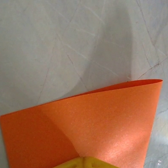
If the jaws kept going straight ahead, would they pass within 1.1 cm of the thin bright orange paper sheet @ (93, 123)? Nope
